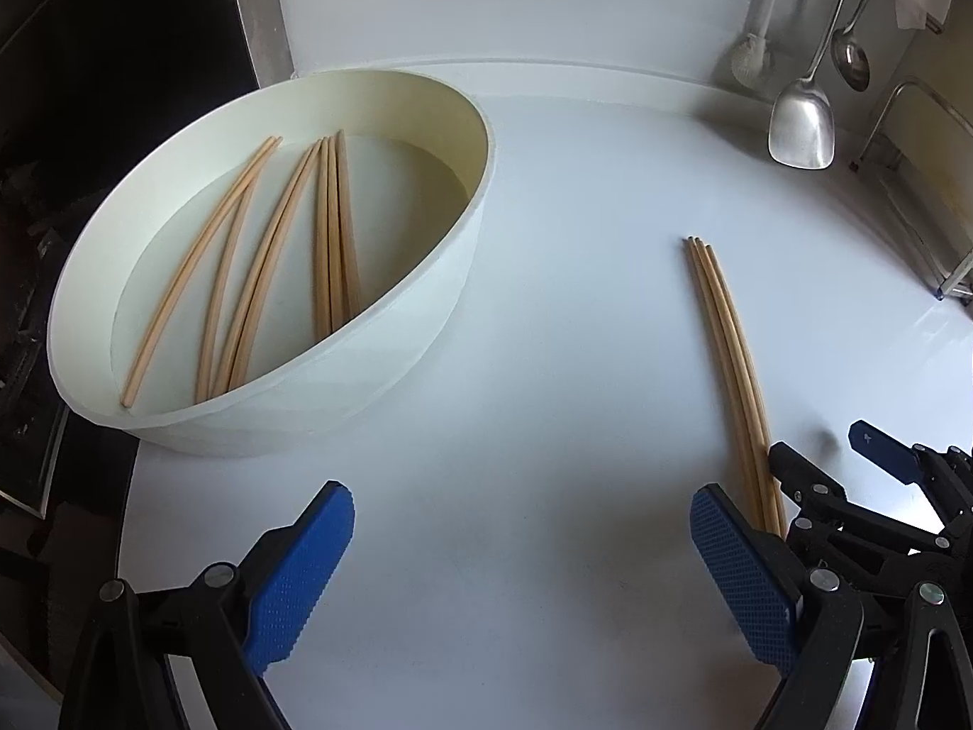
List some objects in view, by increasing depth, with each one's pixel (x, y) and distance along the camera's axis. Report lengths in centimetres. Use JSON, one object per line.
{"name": "blue silicone brush", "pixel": [286, 573], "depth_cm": 7.2}
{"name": "wooden chopstick", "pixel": [222, 383], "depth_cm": 17.8}
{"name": "wooden chopstick", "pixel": [206, 365], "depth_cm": 18.3}
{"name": "wooden chopstick", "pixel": [322, 313], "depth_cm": 20.2}
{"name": "wooden chopstick", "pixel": [336, 298], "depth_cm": 20.7}
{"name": "wooden chopstick", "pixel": [181, 278], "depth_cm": 20.9}
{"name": "wooden chopstick", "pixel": [351, 280], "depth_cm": 21.3}
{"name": "wooden chopstick", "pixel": [730, 384], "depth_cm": 22.5}
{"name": "wooden chopstick", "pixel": [290, 202], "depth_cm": 24.6}

